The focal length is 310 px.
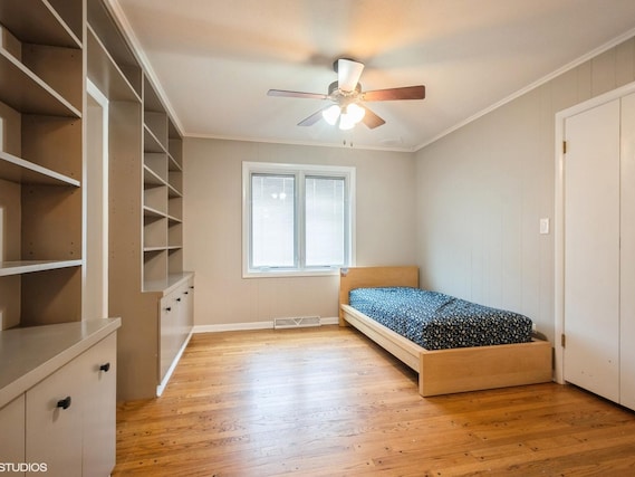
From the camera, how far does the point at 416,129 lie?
3.76 meters

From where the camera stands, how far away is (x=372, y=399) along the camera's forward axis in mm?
2250

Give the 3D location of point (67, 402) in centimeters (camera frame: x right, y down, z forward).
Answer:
(-85, 56, 103)

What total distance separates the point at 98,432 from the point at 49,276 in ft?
2.34

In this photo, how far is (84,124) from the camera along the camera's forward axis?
138 centimetres

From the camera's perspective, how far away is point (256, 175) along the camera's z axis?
4.09 metres

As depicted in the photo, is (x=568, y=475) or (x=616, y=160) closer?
(x=568, y=475)

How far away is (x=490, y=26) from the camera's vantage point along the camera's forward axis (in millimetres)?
1948

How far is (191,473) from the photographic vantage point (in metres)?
1.52

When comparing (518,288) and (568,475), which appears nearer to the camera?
(568,475)

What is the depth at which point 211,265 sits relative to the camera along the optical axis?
3891 mm

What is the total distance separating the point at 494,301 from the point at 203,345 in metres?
3.08

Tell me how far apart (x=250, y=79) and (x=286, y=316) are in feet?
9.20

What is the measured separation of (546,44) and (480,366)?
7.69 ft

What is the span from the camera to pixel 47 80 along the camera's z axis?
134 centimetres

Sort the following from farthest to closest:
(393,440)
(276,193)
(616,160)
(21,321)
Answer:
(276,193), (616,160), (393,440), (21,321)

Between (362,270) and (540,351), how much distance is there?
2124 millimetres

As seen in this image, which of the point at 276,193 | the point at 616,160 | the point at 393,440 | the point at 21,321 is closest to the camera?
the point at 21,321

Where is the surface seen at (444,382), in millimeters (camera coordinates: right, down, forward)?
(947, 1075, 2324)

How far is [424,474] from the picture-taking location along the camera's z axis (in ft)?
5.06

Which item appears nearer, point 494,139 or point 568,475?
point 568,475

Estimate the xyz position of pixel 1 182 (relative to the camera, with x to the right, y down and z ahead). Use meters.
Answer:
(-1.32, -0.23, 1.26)

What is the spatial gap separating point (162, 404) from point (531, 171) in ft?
11.5
